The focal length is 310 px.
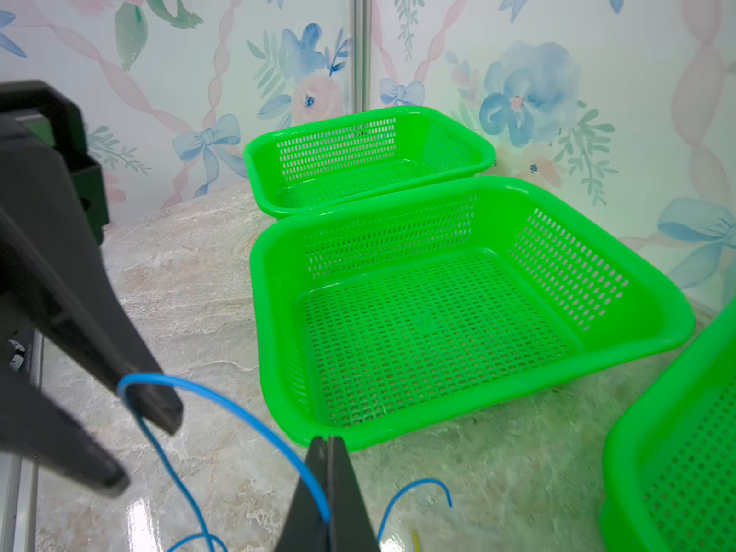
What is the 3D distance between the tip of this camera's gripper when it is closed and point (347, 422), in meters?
0.239

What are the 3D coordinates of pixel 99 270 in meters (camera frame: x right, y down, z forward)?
(-0.074, -0.001, 0.077)

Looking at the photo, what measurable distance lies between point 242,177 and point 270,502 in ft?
2.120

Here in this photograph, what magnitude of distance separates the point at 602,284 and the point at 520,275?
9.9 centimetres

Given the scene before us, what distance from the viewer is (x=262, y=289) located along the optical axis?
307mm

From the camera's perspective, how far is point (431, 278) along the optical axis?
1.479 feet

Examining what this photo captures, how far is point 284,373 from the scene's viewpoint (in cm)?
25.7

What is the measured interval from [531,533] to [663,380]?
14.9 centimetres

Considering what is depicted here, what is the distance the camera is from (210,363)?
1.163 ft

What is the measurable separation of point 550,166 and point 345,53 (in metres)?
0.509

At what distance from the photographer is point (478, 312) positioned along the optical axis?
0.415 metres

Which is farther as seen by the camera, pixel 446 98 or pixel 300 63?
pixel 300 63

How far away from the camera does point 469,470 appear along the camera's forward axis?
294 mm

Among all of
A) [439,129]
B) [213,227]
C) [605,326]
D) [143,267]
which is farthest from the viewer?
[439,129]

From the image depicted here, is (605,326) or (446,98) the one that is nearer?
(605,326)

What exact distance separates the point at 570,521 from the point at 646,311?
0.607 ft

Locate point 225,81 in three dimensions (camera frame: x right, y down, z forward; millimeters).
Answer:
(-289, -364, 591)

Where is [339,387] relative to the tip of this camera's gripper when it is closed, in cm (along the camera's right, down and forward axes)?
(-2.3, 6.4, 24.5)

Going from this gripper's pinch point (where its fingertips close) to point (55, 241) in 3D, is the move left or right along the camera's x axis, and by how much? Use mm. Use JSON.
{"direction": "left", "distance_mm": 71}

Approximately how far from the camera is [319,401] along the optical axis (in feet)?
1.072

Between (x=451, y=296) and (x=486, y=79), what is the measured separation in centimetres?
36.8

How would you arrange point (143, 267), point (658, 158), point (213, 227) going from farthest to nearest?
point (213, 227) > point (143, 267) > point (658, 158)

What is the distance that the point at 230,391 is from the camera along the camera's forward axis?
333mm

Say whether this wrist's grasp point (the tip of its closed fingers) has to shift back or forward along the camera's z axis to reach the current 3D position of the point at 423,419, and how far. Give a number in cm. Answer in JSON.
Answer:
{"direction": "forward", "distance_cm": 13.5}

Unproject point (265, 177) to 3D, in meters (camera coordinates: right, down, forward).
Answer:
(-0.195, -0.172, 0.561)

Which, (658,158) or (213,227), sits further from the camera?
(213,227)

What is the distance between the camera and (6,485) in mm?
258
